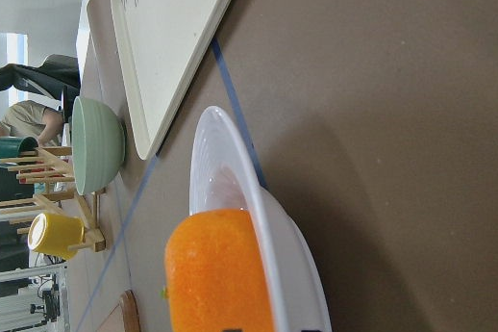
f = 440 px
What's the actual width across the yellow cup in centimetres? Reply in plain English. Measured across, the yellow cup comes to 6.5 cm.
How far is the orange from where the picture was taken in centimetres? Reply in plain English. The range from the camera to the orange is 18.5 cm.
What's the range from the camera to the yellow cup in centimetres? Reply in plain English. The yellow cup lies at roughly 74.1 cm from the camera.
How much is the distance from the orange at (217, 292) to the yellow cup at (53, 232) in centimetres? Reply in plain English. A string stretched from the orange at (217, 292) to the yellow cup at (53, 232) would measure 64.0 cm.
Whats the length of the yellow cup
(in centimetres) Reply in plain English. Along its longest axis, the yellow cup measures 9.3 cm.
